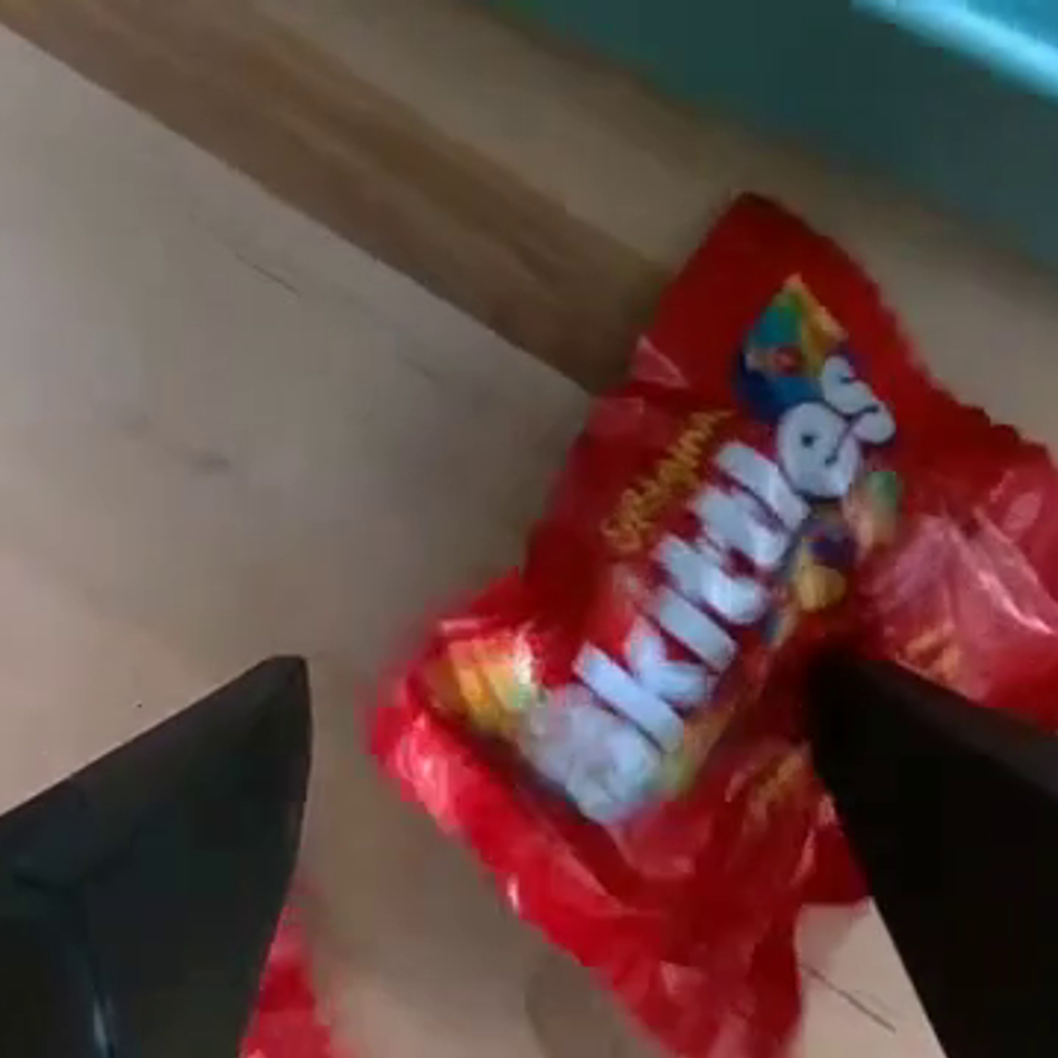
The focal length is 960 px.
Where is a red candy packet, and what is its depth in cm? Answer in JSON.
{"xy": [803, 511], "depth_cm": 9.3}
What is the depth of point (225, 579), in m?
0.113
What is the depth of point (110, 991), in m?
0.061
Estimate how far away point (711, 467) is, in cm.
9.2
